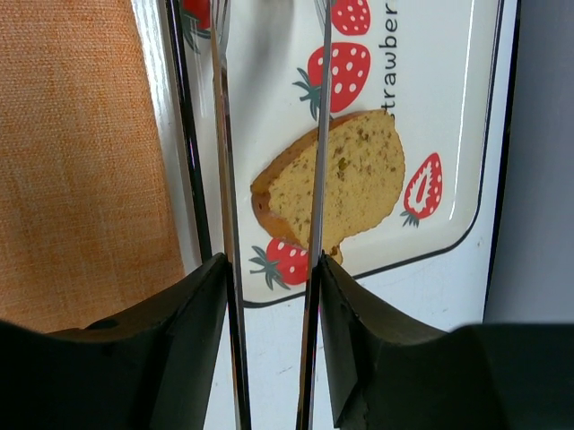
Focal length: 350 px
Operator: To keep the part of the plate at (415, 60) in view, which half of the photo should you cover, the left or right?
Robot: left
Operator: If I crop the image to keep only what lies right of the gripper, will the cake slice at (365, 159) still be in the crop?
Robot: yes
